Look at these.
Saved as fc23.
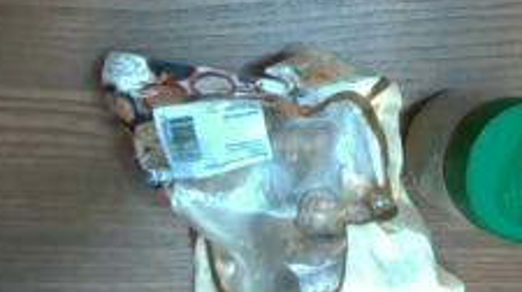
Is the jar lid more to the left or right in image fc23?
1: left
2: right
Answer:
2: right
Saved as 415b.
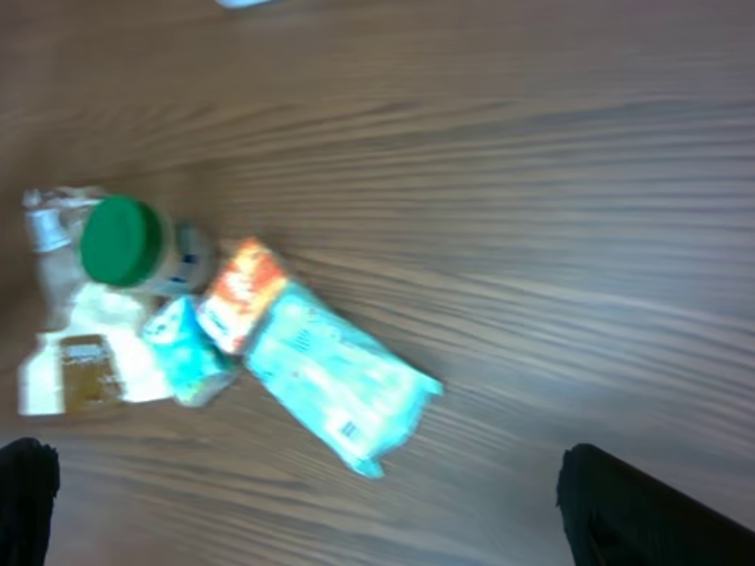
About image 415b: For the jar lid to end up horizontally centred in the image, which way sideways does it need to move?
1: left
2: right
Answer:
2: right
